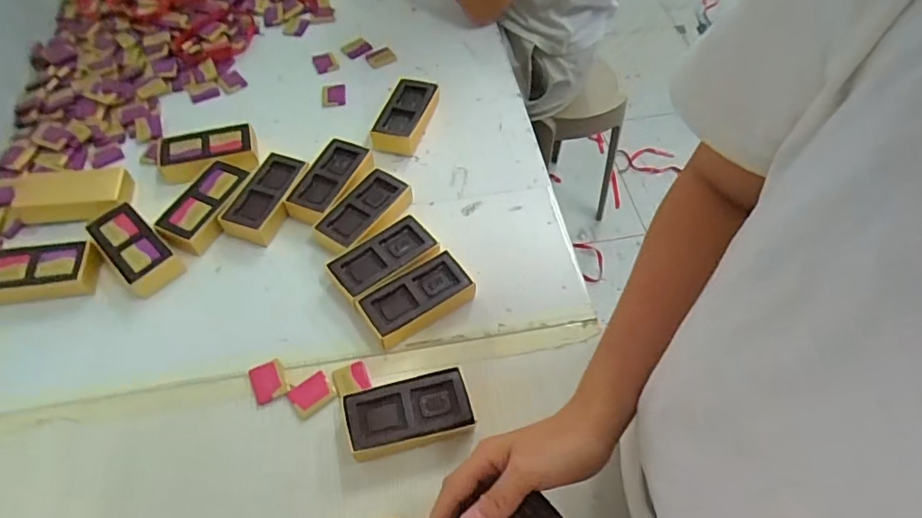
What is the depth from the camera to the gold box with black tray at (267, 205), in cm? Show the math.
Opposite edges: (292, 157), (239, 239)
Physical span across the view ≈ 11.6 cm
Span in the image = √((292 - 239)² + (239 - 157)²) = 98 px
Focal length ≈ 540 px
Distance from the camera = focal length × physical span / span in the image = 540 × 11.6 / 98 = 63.9 cm
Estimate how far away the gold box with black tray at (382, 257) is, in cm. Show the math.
Opposite edges: (337, 285), (427, 230)
Physical span across the view ≈ 11.6 cm
Span in the image = √((427 - 337)² + (285 - 230)²) = 105 px
Distance from the camera = focal length × physical span / span in the image = 540 × 11.6 / 105 = 59.7 cm
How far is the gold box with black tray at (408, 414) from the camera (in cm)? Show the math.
Opposite edges: (345, 430), (469, 396)
Physical span across the view ≈ 12.1 cm
Span in the image = √((469 - 345)² + (430 - 396)²) = 129 px
Distance from the camera = focal length × physical span / span in the image = 540 × 12.1 / 129 = 50.7 cm
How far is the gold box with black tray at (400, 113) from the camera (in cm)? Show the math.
Opposite edges: (421, 80), (387, 153)
Physical span across the view ≈ 10.6 cm
Span in the image = √((421 - 387)² + (153 - 80)²) = 81 px
Distance from the camera = focal length × physical span / span in the image = 540 × 10.6 / 81 = 70.7 cm
